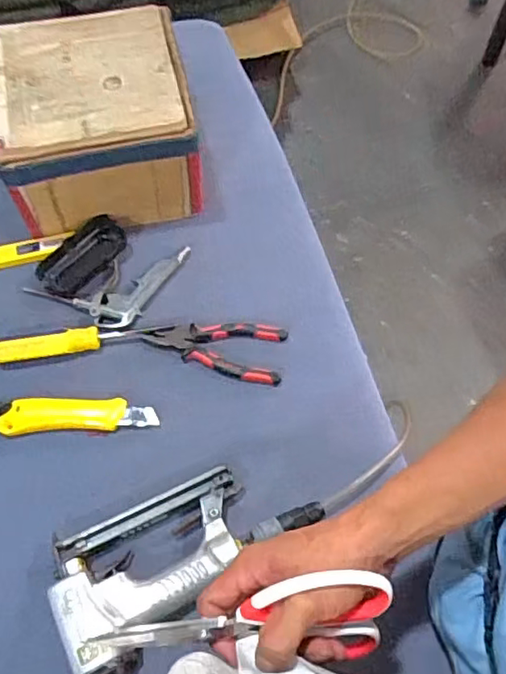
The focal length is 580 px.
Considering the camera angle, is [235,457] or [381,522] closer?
[381,522]

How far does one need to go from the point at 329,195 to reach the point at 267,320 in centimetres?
121.7

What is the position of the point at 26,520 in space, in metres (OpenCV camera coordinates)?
(-0.221, 0.179, 0.544)

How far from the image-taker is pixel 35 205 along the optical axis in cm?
64.3

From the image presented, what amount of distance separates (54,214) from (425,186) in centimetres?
142.8

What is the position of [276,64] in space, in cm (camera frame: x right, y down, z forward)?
(7.0, -83.6, 186.7)

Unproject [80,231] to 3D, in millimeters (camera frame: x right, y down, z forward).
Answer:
(-201, -122, 677)

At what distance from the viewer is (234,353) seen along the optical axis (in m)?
0.62

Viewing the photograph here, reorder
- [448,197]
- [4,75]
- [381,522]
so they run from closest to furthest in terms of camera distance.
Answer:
[381,522] → [4,75] → [448,197]

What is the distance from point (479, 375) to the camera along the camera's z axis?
5.040ft

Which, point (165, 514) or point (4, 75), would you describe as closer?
point (165, 514)

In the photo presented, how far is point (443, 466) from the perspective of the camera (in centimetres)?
36.8

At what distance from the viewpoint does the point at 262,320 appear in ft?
2.13

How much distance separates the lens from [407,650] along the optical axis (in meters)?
0.50

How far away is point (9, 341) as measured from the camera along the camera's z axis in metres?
0.60

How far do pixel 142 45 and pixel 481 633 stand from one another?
673mm

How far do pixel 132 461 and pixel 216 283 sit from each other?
0.23 meters

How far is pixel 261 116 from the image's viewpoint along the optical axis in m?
0.83

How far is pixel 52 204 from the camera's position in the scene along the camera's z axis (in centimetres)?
64.7

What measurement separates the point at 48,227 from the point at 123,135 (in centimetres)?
14.5

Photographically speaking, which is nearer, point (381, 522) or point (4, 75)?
point (381, 522)

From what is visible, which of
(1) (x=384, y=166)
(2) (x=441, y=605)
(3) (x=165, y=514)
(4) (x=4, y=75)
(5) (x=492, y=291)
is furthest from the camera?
(1) (x=384, y=166)

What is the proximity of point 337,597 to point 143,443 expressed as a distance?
0.955ft
